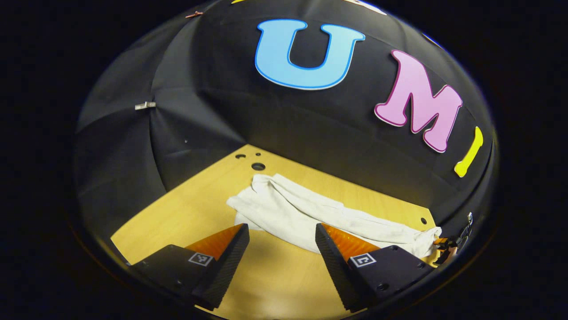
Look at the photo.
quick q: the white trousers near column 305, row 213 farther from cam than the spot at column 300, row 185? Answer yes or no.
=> No.
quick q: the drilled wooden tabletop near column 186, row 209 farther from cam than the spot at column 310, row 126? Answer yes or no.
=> No.
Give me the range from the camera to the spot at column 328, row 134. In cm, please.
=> Approx. 45.6 cm.
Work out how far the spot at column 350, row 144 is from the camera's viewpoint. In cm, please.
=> Approx. 44.3 cm.
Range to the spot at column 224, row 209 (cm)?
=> Approx. 33.6 cm.
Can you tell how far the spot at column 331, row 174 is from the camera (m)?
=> Approx. 0.584 m.
